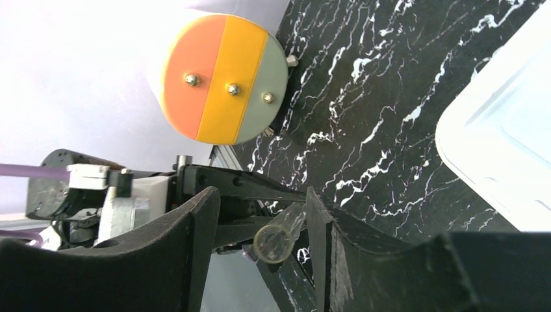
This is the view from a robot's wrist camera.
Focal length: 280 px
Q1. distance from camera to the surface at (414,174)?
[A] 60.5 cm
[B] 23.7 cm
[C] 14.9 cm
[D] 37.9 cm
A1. [D]

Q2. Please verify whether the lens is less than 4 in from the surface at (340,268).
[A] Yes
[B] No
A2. [A]

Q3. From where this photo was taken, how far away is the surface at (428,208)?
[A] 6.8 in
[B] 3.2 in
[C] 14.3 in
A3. [C]

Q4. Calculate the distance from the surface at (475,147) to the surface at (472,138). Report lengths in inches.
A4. 0.3 in

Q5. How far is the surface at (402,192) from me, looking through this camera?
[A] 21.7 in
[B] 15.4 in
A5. [B]

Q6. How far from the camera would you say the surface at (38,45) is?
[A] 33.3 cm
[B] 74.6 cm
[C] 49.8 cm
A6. [C]

